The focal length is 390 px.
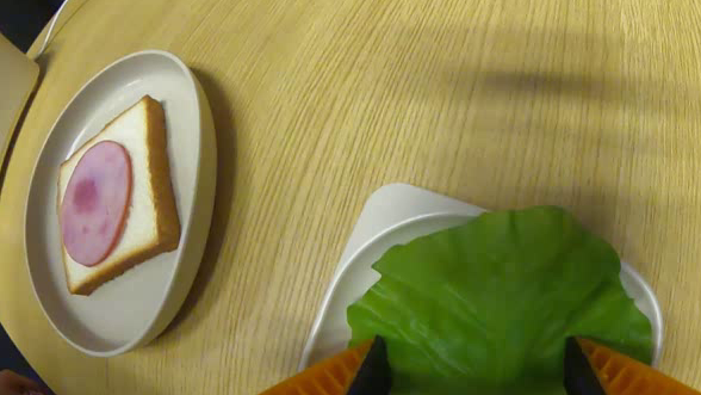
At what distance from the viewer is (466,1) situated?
0.201 meters

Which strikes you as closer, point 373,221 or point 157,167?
point 373,221

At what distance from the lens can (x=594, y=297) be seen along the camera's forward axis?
4.67 inches

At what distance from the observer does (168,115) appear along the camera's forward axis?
0.227m

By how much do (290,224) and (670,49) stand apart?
23.6 cm

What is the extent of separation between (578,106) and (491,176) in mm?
60

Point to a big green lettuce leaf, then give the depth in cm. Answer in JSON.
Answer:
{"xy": [479, 309], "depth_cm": 12.7}

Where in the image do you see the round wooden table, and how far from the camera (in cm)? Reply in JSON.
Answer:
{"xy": [538, 69], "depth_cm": 17.2}

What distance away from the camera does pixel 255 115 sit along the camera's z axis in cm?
22.2

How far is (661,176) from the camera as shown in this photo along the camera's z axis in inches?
5.36

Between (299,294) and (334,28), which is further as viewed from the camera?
(334,28)

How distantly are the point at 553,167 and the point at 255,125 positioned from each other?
0.162m

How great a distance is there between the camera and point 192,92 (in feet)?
0.653

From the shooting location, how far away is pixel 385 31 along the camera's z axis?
0.695 ft

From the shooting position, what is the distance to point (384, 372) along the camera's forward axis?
0.435 ft

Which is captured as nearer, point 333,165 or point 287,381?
point 287,381

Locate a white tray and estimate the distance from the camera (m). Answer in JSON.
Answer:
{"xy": [394, 220], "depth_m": 0.173}

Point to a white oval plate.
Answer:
(110, 319)

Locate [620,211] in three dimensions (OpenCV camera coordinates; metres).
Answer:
(0.115, 0.008, 0.139)

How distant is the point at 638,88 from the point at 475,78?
8.7 centimetres

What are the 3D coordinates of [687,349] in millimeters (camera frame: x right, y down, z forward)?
(137, 80, 110)
